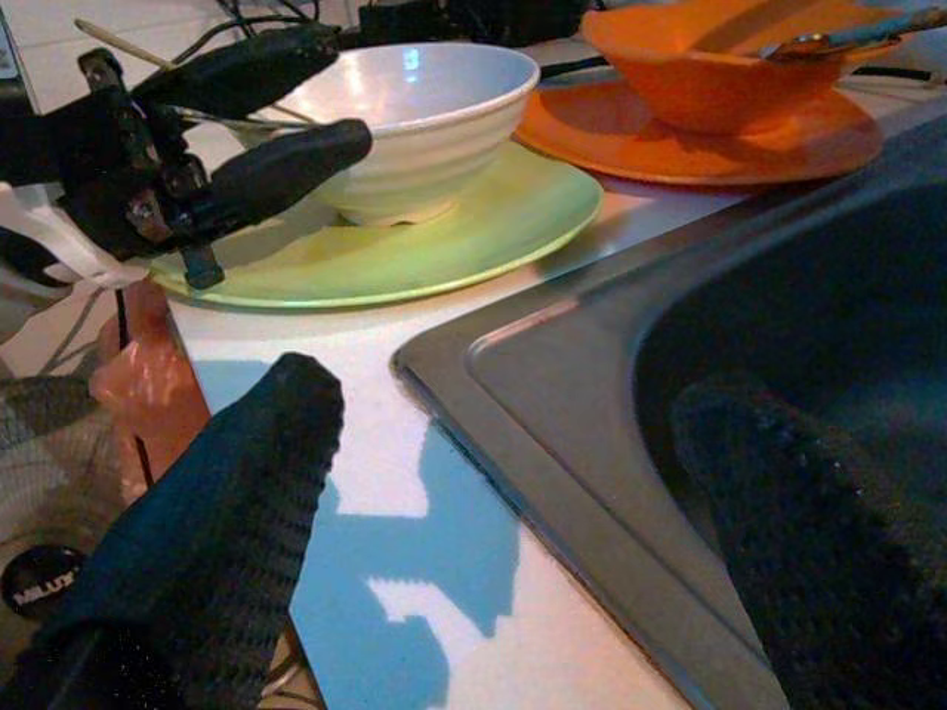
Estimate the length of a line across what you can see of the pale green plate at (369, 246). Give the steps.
Actual size ≈ 20.6 cm
Opposite edges: (189, 296), (598, 184)
Size in the image = √((598 − 189)² + (296 − 184)²) = 424 px
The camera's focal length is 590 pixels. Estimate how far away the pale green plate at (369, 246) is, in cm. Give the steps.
Depth = focal length × actual size ÷ size in the image = 590 × 20.6 ÷ 424 = 28.7 cm
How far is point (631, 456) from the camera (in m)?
0.178
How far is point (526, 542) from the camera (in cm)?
15.6
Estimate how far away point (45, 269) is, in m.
0.228
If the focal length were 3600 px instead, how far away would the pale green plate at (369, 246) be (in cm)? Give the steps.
Depth = focal length × actual size ÷ size in the image = 3600 × 20.6 ÷ 424 = 174.9 cm
